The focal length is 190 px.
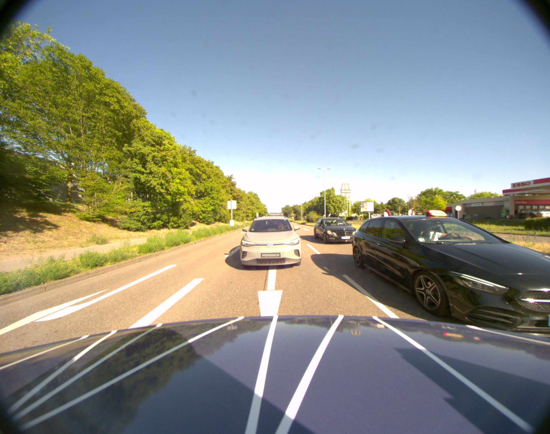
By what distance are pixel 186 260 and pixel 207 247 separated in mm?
3716

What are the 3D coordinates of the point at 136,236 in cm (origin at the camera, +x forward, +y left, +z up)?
(1404, 1013, -124)

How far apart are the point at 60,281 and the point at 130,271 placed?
1.94 metres

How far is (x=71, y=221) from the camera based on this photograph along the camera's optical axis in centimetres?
1215

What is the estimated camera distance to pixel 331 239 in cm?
1025

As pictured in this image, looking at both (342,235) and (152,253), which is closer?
(152,253)

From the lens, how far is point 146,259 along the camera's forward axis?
807 centimetres

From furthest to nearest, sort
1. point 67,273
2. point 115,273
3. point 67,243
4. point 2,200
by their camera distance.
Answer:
point 2,200 → point 67,243 → point 115,273 → point 67,273

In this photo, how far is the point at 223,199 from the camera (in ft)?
104

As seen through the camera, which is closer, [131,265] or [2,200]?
[131,265]

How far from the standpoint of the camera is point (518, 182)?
91.5ft

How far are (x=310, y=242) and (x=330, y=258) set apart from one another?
195 inches

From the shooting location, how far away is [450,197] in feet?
203

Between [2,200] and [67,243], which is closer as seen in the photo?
[67,243]

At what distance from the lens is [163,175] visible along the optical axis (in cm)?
1521

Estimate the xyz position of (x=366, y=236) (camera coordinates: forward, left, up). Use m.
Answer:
(5.37, -2.52, -0.48)

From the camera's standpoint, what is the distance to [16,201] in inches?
435

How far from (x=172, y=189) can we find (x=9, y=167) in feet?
24.7

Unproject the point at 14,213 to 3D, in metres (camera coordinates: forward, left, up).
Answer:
(10.17, 13.79, 0.30)

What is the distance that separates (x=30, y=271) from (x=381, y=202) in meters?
72.7

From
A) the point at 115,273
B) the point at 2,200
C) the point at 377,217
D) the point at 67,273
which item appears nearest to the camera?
the point at 67,273

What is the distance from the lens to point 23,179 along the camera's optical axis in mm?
9516

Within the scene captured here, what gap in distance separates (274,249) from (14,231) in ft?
41.3
